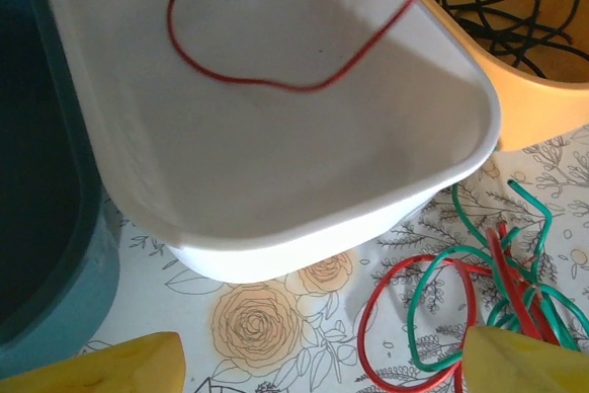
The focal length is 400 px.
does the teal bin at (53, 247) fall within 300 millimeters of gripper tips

Yes

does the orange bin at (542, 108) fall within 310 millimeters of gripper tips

Yes

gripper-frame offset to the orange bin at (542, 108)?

110 millimeters to the right, then 30 millimeters up, then 126 millimeters forward

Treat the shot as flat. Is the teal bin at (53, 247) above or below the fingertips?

Above

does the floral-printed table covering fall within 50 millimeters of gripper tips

No

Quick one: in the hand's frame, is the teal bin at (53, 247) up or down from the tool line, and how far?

22 millimeters down

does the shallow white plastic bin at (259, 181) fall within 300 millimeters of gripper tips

Yes

